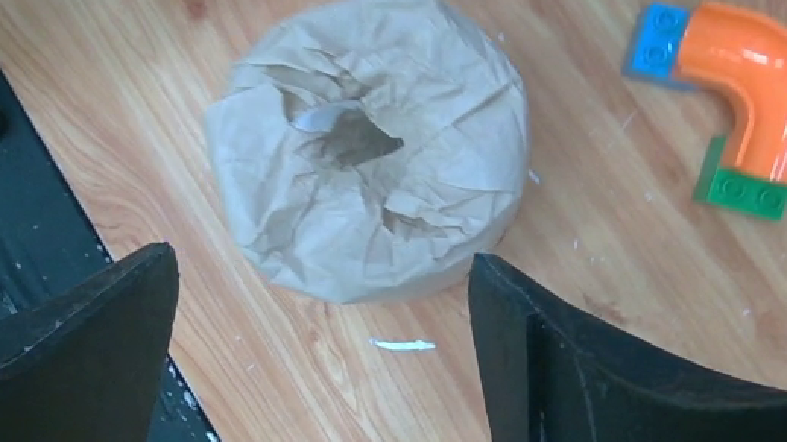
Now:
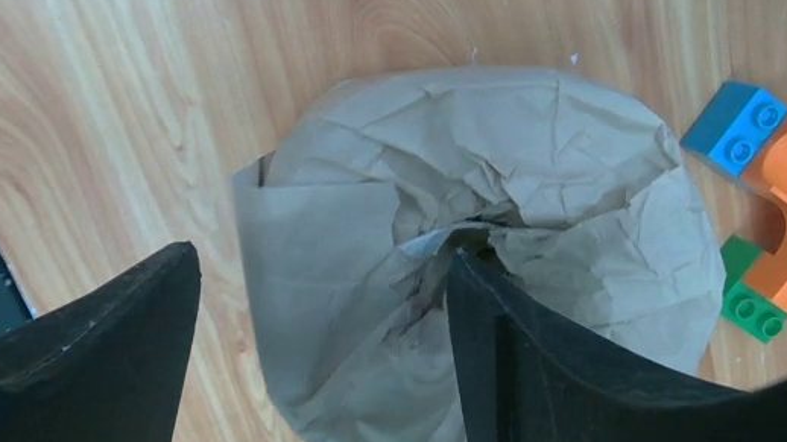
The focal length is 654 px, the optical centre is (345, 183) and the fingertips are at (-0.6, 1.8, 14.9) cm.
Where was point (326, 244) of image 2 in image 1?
[239, 134]
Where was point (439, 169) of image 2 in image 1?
[301, 68]
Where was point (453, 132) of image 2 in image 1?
[298, 42]
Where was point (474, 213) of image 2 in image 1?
[343, 95]
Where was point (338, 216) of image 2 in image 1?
[247, 113]
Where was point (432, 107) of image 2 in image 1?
[287, 34]
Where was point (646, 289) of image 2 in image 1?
[450, 96]
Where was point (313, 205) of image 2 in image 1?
[230, 110]
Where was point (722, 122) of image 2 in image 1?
[634, 41]
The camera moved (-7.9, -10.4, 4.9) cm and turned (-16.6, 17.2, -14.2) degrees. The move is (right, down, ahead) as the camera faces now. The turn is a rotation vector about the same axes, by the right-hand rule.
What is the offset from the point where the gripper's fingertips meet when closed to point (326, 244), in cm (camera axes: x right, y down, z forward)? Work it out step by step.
In image 1: (239, 134)
Lens distortion: small
Without the rotation = (239, 134) rotated by (16.6, -17.2, 14.2) degrees = (49, -140)
Shift in y = -140 - 244 = -384 px
Pixels from centre = -140 - 183 = -323 px
Depth = (focal length · move down - pixels from centre · move ahead) / shift = (654 · (-10.4) - (-323) · 4.9) / (-384) = (-6801.6 - (-1582.7)) / (-384) = -5218.9 / (-384) = 13.6 cm
Right of the camera = (x - centre x) · depth / focal length = (326 - 345) · 13.6 / 654 = -0.4 cm
Down from the camera = (y - centre y) · depth / focal length = (244 - 183) · 13.6 / 654 = 1.3 cm
Offset = (right, down, depth) - fingertips = (-0.4, 1.3, 13.6) - (-0.6, 1.8, 14.9) = (0.2, -0.5, -1.3) cm
Is that point where the fingertips would close? maybe
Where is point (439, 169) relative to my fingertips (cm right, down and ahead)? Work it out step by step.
In image 1: (301, 68)
Lens distortion: small
Without the rotation = (301, 68) rotated by (16.6, -17.2, 14.2) degrees = (140, -195)
Shift in y = -195 - 169 = -364 px
Pixels from centre = -195 - 183 = -378 px
Depth = (focal length · move down - pixels from centre · move ahead) / shift = (654 · (-10.4) - (-378) · 4.9) / (-364) = (-6801.6 - (-1852.2)) / (-364) = -4949.4 / (-364) = 13.6 cm
Right of the camera = (x - centre x) · depth / focal length = (439 - 345) · 13.6 / 654 = 2.0 cm
Down from the camera = (y - centre y) · depth / focal length = (169 - 183) · 13.6 / 654 = -0.3 cm
Offset = (right, down, depth) - fingertips = (2.0, -0.3, 13.6) - (-0.6, 1.8, 14.9) = (2.6, -2.1, -1.3) cm
Is that point where the fingertips would close? no
